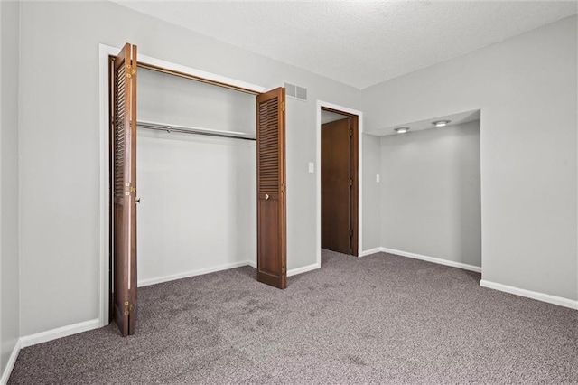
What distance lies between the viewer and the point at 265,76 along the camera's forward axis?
11.5ft

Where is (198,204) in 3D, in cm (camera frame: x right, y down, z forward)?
(-115, 15, 374)

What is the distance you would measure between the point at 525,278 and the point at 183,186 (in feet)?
12.6

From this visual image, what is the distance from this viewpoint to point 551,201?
2.82m

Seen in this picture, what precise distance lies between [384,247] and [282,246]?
8.21ft

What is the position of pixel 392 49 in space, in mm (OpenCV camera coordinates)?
(1171, -1621, 3346)

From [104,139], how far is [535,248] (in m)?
4.07

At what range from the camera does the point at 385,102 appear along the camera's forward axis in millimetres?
4340

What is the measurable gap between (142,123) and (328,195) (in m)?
3.10

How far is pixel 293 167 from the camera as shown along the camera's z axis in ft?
12.2

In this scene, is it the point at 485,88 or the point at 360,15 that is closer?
the point at 360,15

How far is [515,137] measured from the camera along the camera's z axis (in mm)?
3035

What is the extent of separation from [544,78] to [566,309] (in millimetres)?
2161

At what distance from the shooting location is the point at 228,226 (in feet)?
13.2

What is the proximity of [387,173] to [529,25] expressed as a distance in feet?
8.16

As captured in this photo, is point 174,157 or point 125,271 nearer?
point 125,271

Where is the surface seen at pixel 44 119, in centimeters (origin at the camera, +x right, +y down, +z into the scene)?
(-177, -53, 214)

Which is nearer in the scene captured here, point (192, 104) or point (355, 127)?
point (192, 104)

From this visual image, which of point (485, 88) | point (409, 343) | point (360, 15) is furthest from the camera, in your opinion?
point (485, 88)

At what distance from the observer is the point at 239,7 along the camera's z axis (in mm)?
2562

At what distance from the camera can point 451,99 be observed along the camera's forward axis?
359 centimetres

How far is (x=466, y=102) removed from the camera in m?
3.44

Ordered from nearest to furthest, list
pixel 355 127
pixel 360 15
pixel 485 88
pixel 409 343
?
pixel 409 343 → pixel 360 15 → pixel 485 88 → pixel 355 127
